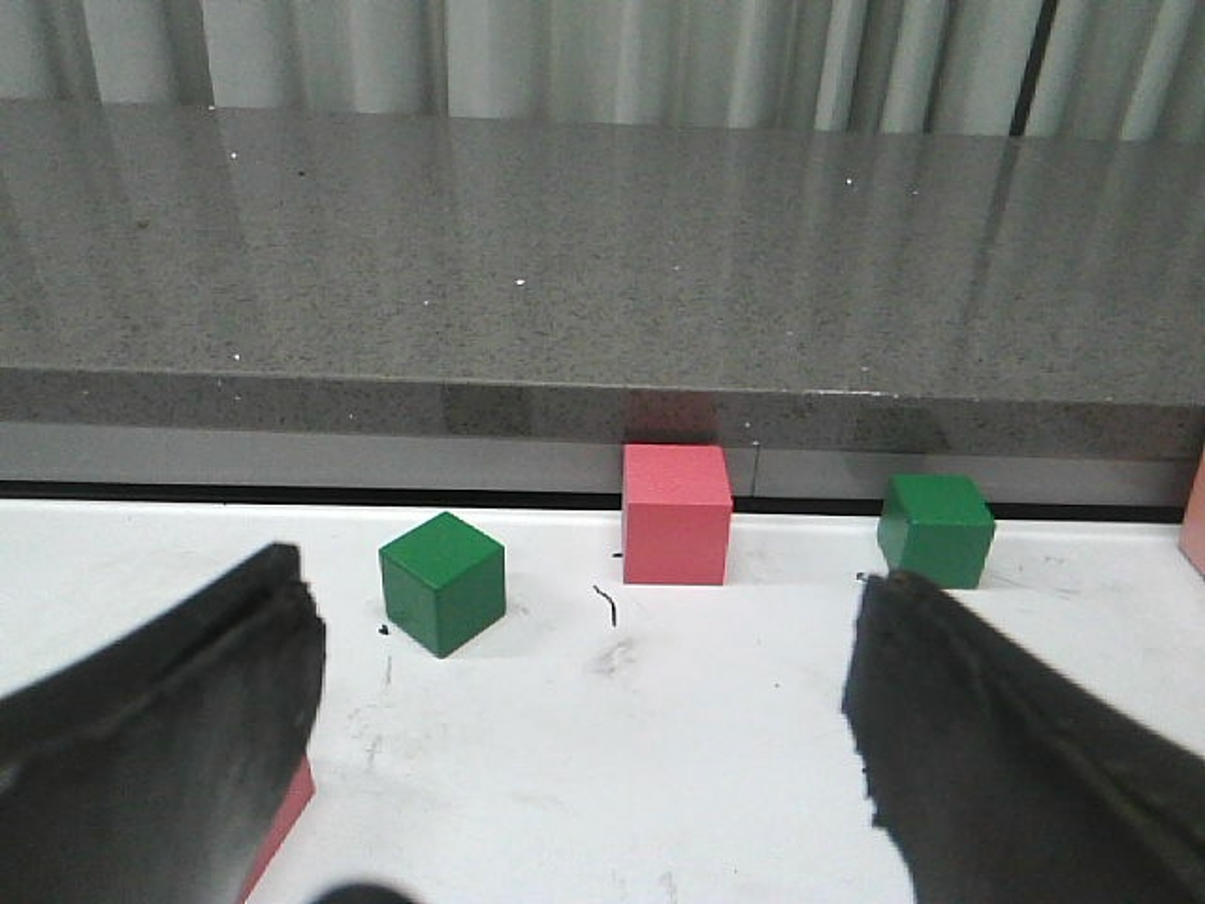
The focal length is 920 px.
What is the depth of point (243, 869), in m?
0.095
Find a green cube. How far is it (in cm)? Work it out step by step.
Position in the image: (441, 569)
Edges: (391, 617), (499, 544)
Size in the image = √((499 - 391)² + (617 - 544)²) = 130 px
Real size ≈ 7.1 cm
Distance from the camera = focal length · real size / size in the image = 920 · 7.1 / 130 = 50.2 cm
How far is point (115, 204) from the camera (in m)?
0.787
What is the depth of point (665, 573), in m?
0.536
